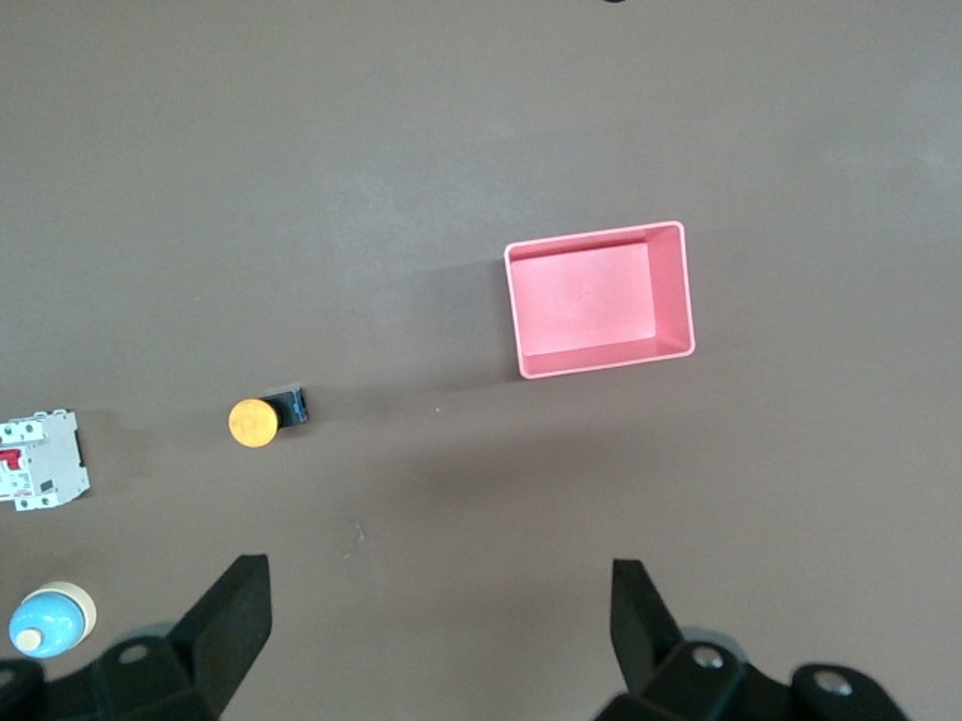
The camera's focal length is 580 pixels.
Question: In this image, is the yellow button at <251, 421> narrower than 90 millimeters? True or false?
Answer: true

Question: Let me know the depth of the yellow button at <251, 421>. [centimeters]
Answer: It's about 45.5 centimeters away.

